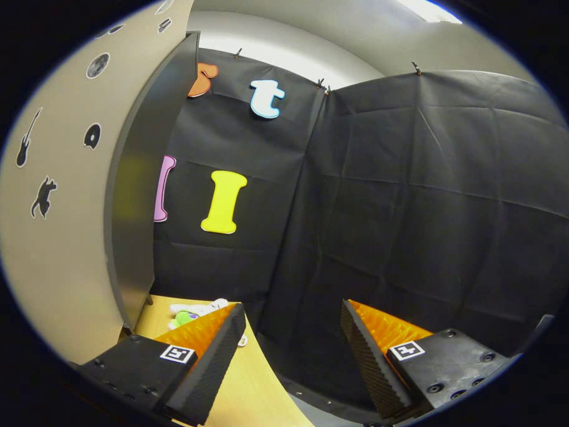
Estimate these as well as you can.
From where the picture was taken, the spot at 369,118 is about 0.657 metres away.
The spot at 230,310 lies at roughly 0.133 metres from the camera.
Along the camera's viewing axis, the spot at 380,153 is 0.614 metres out.
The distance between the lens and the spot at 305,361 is 0.712 metres.
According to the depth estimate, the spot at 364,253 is 0.613 metres from the camera.
